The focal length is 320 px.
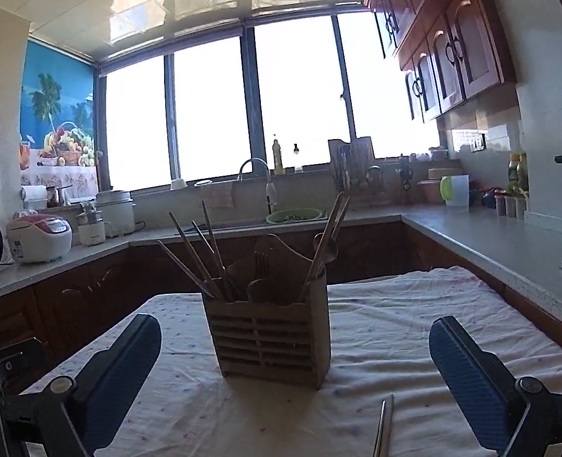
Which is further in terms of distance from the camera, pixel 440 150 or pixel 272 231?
pixel 440 150

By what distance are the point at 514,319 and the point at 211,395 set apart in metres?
0.468

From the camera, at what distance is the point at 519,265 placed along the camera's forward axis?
0.498m

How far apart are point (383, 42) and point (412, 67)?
12.05 inches

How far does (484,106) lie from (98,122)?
2.724 m

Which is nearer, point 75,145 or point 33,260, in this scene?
point 33,260

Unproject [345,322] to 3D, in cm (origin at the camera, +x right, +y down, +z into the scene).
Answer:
(11.2, 16.5, 54.0)

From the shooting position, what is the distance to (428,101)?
1.534 meters

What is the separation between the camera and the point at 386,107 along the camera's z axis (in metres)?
2.057

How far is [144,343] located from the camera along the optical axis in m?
0.094

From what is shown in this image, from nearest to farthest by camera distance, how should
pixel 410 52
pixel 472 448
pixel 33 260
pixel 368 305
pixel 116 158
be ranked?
pixel 472 448 → pixel 368 305 → pixel 33 260 → pixel 410 52 → pixel 116 158

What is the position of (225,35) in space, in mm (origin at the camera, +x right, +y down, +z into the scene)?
(-437, -1455, 2106)

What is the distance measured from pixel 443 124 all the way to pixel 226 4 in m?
1.763

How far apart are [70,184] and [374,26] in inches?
99.19

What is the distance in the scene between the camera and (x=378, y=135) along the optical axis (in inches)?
82.24

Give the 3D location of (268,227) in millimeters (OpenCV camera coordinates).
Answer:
(-59, -6, 1532)

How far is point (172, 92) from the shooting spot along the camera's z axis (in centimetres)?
225.7

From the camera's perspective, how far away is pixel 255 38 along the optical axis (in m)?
2.125

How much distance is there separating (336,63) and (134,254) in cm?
183.8

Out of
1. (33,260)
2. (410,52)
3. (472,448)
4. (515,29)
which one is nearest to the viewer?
(472,448)

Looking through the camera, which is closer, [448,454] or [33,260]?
[448,454]

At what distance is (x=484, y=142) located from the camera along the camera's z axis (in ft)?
4.741

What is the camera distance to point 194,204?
2.150 m
